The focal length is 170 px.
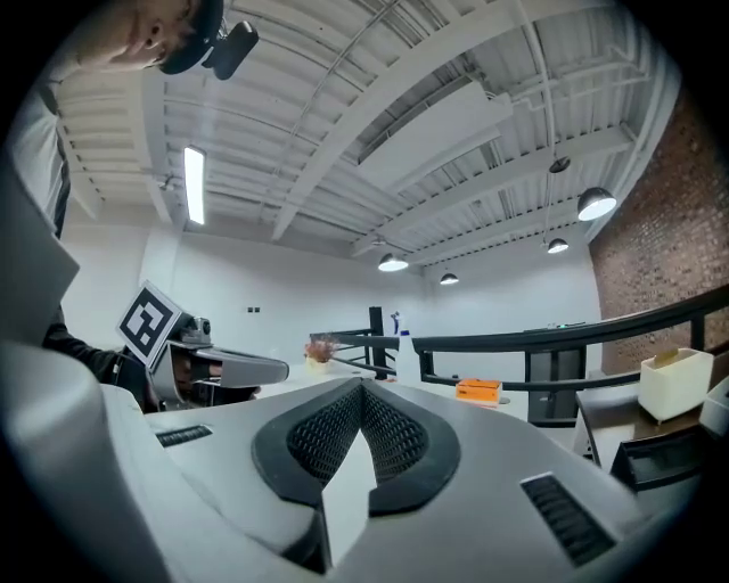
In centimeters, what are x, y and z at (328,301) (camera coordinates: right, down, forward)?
(-82.3, 20.2, 397.4)

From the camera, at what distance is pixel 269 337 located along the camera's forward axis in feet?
10.52

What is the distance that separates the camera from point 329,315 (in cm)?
394.3

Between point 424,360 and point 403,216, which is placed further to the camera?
point 403,216

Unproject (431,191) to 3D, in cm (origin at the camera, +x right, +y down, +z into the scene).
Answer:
(113.1, -169.9, 256.9)

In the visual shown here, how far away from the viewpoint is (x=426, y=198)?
9.010ft

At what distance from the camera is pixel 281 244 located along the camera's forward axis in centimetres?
349.5

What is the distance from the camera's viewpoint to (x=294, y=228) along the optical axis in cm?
349.8

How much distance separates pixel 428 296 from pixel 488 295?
1.99 m

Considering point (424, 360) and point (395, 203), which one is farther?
point (395, 203)

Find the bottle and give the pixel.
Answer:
(402, 334)

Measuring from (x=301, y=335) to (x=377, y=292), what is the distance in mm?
2310

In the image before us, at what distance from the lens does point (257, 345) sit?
306.8cm

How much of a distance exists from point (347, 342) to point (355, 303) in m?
2.85

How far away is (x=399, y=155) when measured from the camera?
1594mm

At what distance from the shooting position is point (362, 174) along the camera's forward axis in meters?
1.88

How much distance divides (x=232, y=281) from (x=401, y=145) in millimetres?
3569

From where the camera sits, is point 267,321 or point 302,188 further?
point 267,321
